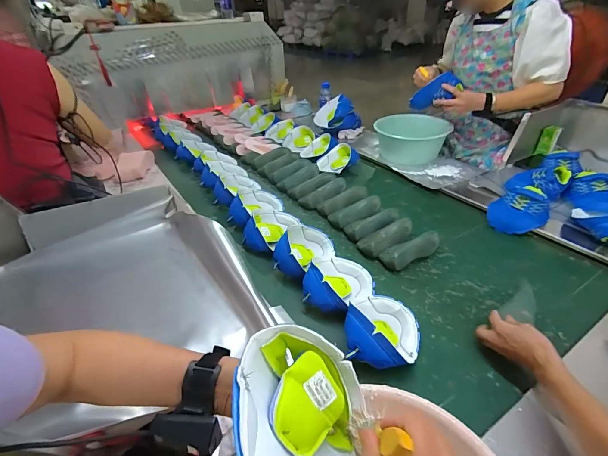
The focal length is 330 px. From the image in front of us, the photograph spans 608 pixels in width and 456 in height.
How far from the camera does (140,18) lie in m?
2.02

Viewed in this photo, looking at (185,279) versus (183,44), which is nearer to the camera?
(185,279)

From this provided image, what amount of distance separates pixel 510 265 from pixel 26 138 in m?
1.34

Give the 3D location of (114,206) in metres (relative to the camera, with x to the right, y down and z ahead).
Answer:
(-0.545, -0.059, 0.955)

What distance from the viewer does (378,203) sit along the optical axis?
109.9 cm

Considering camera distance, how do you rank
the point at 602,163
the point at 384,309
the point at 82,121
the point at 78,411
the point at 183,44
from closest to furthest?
the point at 78,411 → the point at 384,309 → the point at 82,121 → the point at 602,163 → the point at 183,44

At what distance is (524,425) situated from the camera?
51.7 centimetres

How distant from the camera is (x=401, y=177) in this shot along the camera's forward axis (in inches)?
53.52

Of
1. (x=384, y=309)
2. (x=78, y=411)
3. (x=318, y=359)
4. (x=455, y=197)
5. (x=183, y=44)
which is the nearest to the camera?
(x=318, y=359)

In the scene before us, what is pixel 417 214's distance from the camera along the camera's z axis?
1.12 m

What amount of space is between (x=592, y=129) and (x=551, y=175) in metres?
0.53

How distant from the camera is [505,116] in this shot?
1.34m

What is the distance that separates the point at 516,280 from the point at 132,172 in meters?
1.40

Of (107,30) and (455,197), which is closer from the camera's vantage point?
(455,197)

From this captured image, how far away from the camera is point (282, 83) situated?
229.3 cm

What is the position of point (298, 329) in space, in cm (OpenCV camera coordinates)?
(-0.6, 10.0, 31.7)

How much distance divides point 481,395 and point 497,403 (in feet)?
0.09

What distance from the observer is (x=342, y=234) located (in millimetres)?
1026

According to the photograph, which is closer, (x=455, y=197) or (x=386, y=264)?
(x=386, y=264)

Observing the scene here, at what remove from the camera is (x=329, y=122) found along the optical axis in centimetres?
173.5

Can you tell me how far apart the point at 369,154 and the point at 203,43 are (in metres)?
1.24

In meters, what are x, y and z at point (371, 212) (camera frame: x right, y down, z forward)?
(0.218, -0.048, 1.073)

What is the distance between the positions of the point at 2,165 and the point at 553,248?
58.65 inches
